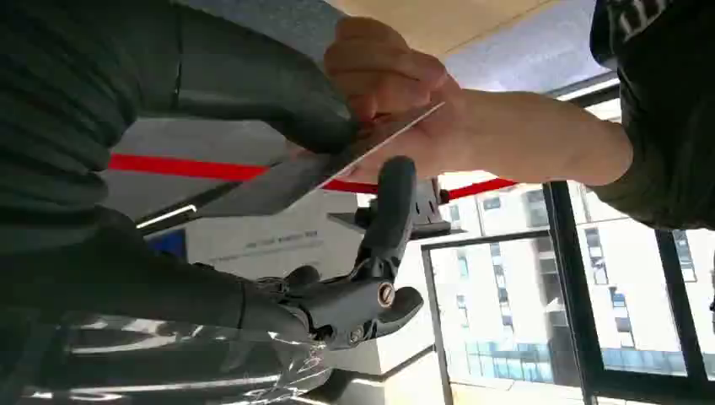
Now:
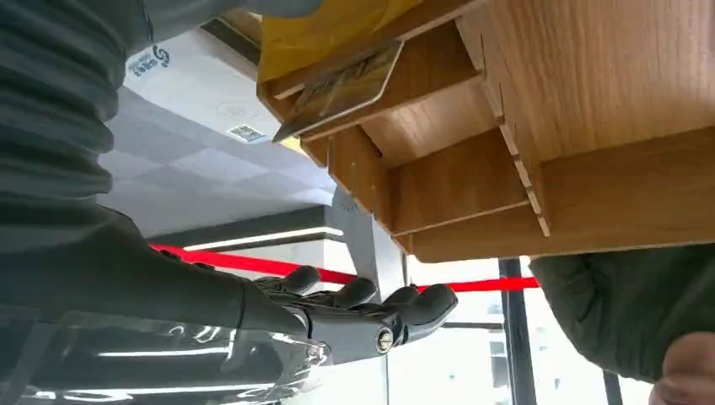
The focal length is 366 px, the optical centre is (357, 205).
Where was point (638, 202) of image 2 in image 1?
out of view
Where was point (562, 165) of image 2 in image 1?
out of view
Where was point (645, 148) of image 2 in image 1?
out of view
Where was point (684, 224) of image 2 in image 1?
out of view
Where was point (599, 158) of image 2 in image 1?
out of view
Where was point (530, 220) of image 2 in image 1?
out of view
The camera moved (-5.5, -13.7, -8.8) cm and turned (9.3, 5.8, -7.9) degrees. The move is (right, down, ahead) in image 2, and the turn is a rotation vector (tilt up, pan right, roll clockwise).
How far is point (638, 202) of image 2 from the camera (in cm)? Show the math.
Same point in image 1: out of view, so can't triangulate
Depth ≈ 20.6 cm
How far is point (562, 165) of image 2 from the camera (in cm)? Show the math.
Same point in image 1: out of view, so can't triangulate
Depth ≈ 23.5 cm
